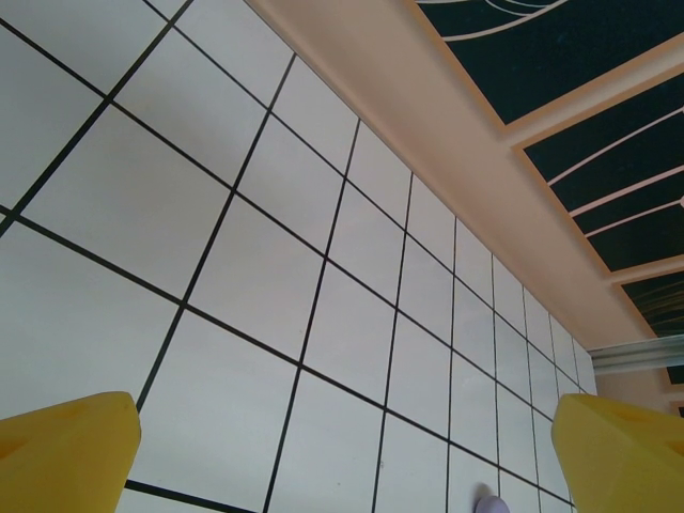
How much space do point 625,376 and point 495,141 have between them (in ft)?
2.067

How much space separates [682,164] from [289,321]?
1.664 ft

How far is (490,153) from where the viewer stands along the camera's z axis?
0.536 m

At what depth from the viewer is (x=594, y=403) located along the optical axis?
0.271 ft

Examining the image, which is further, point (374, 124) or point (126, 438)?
point (374, 124)

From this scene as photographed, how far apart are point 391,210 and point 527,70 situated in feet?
0.672

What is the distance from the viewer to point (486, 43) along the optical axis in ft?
1.410

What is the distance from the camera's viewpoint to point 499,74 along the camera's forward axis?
45.3cm

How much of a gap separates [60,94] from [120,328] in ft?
0.477

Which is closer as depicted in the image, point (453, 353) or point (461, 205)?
point (453, 353)

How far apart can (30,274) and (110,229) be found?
49 mm

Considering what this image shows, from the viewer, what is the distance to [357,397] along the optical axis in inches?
13.72

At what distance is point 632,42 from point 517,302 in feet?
1.224

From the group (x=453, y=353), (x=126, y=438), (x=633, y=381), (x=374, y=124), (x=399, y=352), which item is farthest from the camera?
(x=633, y=381)

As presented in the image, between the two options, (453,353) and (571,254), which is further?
(571,254)

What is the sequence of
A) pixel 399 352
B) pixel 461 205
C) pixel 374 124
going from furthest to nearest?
pixel 461 205, pixel 374 124, pixel 399 352

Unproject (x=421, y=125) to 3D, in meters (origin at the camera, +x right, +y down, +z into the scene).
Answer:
(0.101, -0.165, 0.521)

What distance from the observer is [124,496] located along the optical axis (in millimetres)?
211

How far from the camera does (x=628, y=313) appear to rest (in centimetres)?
76.0

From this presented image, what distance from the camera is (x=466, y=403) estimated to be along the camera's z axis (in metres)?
0.462

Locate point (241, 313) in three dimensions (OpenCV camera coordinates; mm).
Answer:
(-69, 38, 294)

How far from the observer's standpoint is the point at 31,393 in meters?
0.198

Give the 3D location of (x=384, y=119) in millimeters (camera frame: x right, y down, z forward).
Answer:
(54, -171, 517)
